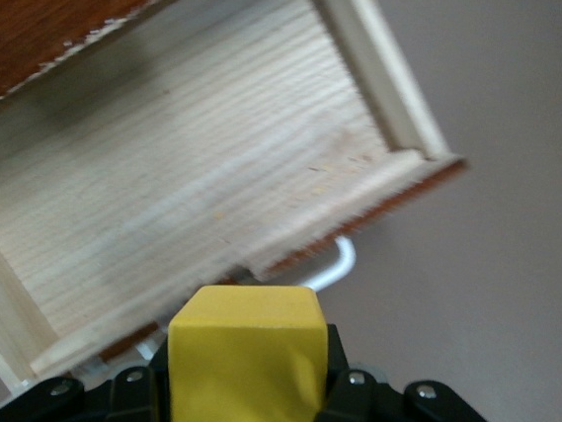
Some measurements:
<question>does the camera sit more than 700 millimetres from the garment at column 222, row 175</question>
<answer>Not visible.</answer>
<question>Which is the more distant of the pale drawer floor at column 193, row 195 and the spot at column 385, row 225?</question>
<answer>The spot at column 385, row 225.</answer>
